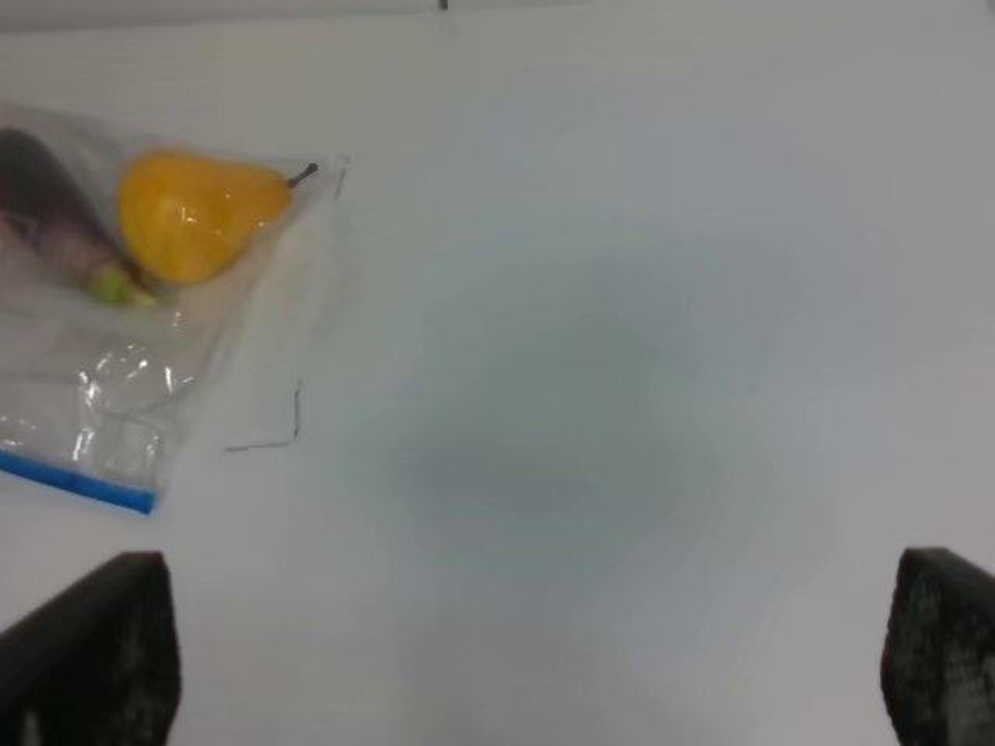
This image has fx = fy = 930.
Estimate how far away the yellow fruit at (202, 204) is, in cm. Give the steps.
Actual size ~ 6.9 cm
Edges: (187, 283), (211, 158)
Apparent size = sqrt((211 - 187)**2 + (283 - 158)**2) = 127 px
Depth = focal length * actual size / apparent size = 930 * 6.9 / 127 = 50.5 cm
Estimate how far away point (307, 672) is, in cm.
38.8
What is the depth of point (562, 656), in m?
0.379
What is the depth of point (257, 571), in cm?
42.2
